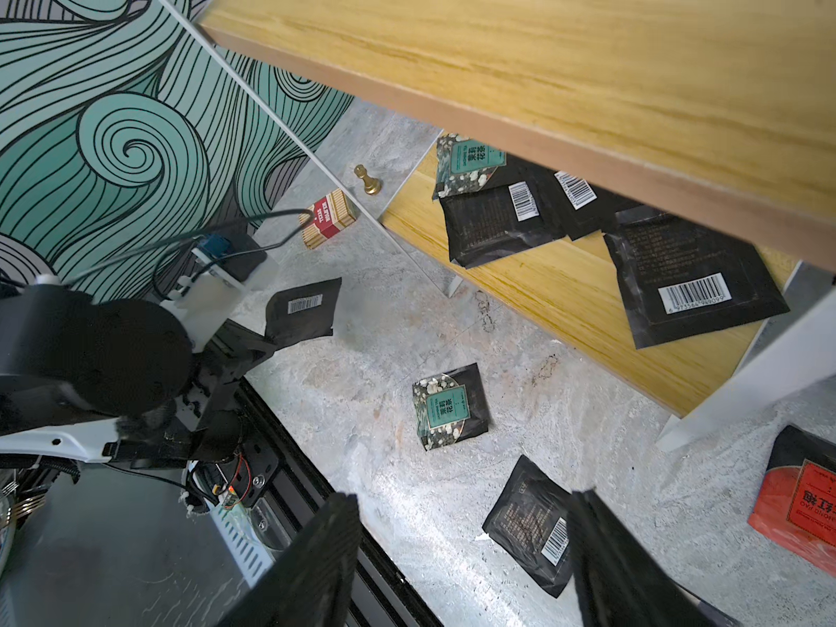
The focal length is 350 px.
### What's the lateral misalignment of the red-fronted bag at x=828, y=501 relative to the jaws in inches? Reply in plain English.
11.4 inches to the right, more or less.

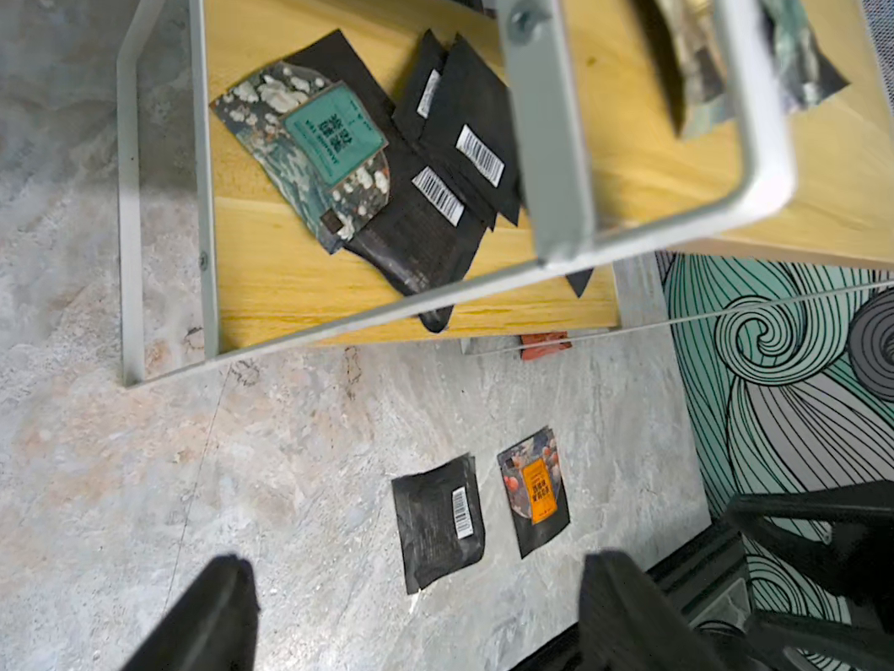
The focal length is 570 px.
### What's the lateral misalignment of the black tea bag at x=438, y=521 relative to the jaws in inches? Reply in plain English.
0.6 inches to the right, more or less.

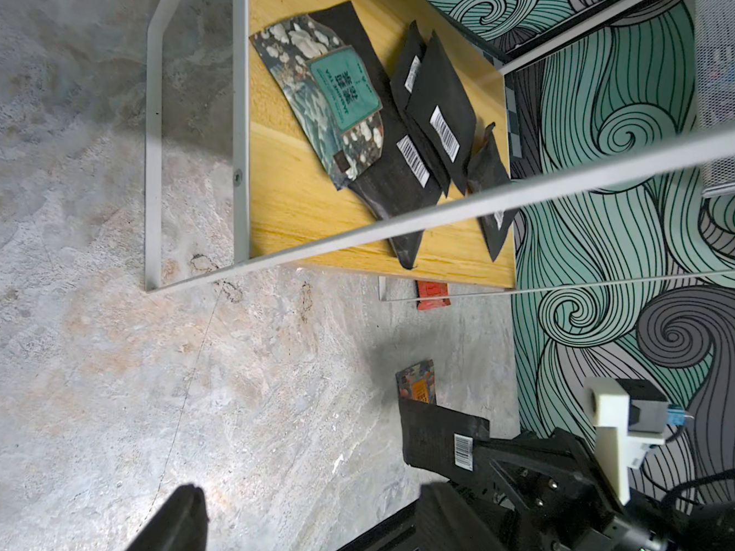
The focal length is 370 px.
### What's the lateral misalignment of the black tea bag at x=438, y=105 relative to the jaws in inches? Reply in plain English.
3.4 inches to the right, more or less.

